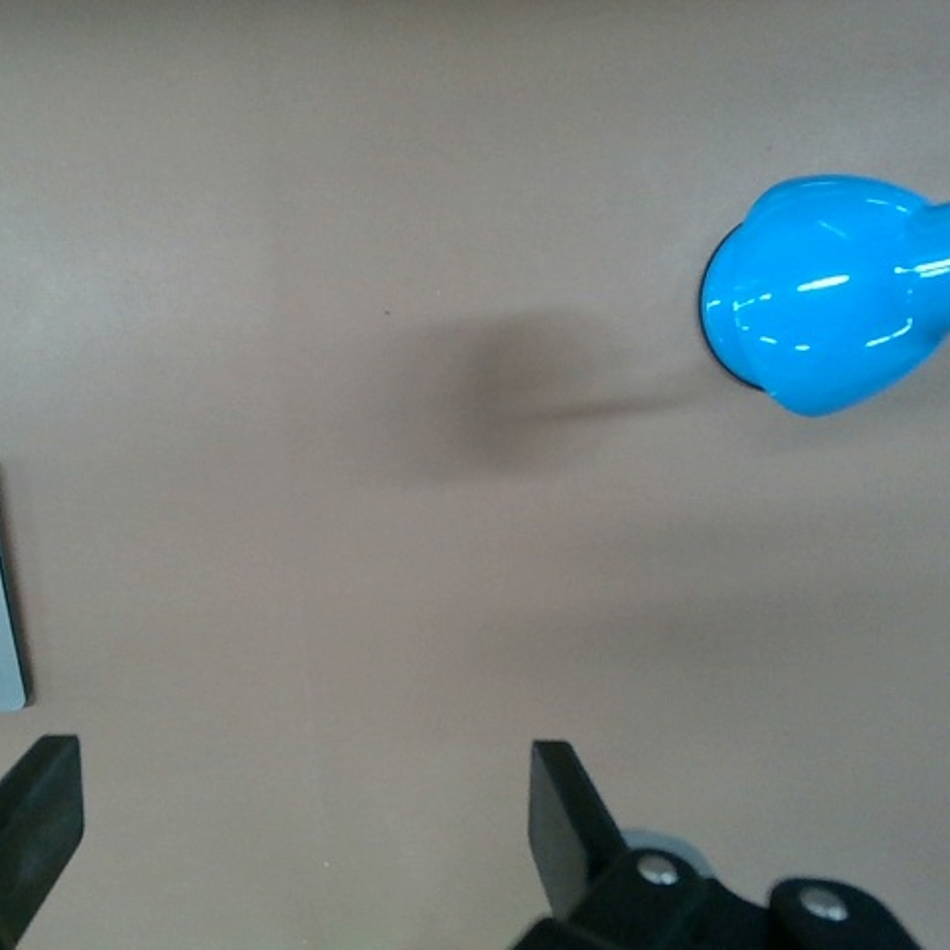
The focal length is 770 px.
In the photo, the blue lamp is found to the right of the gripper.
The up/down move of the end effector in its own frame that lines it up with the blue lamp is 13 centimeters up.
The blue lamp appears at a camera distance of 35 centimeters.
